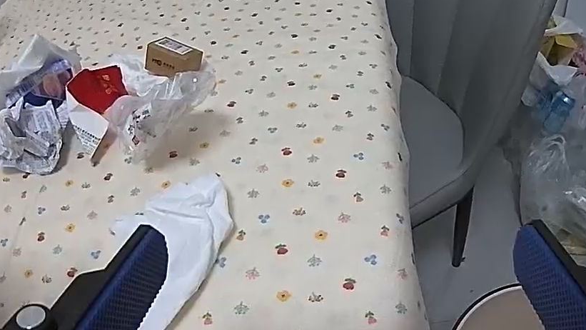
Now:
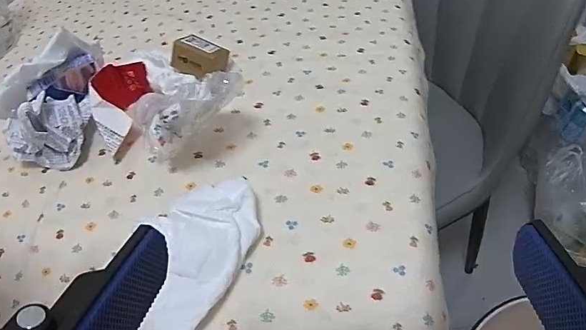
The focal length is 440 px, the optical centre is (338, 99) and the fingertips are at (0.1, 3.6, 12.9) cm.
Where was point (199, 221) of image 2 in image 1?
[173, 217]
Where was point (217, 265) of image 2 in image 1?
[191, 259]
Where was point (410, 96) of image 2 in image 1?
[381, 89]
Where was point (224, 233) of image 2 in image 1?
[197, 229]
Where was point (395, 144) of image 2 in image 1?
[365, 137]
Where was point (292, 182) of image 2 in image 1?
[264, 177]
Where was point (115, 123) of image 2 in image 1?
[92, 127]
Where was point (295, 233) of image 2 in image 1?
[268, 227]
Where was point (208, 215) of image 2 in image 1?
[181, 211]
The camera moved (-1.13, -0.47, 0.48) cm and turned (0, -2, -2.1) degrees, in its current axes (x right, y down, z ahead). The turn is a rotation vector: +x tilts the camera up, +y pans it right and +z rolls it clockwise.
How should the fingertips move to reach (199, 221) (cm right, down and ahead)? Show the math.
Match in image 1: (173, 217)
Lens distortion: too large to triangulate
Depth ≈ 26.0 cm
Right of the camera ≈ -8.7 cm
Down from the camera ≈ 7.6 cm
From the fingertips = (right, down, depth) - fingertips = (-8.7, 7.6, 26.0) - (0.1, 3.6, 12.9) = (-8.8, 4.0, 13.1) cm
Between the fingers? no
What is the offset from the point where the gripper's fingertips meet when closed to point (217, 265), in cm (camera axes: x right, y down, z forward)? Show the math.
Match in image 1: (191, 259)
Lens distortion: too large to triangulate
Depth ≈ 23.8 cm
Right of the camera ≈ -7.1 cm
Down from the camera ≈ 9.7 cm
From the fingertips = (right, down, depth) - fingertips = (-7.1, 9.7, 23.8) - (0.1, 3.6, 12.9) = (-7.2, 6.1, 10.9) cm
Between the fingers? no
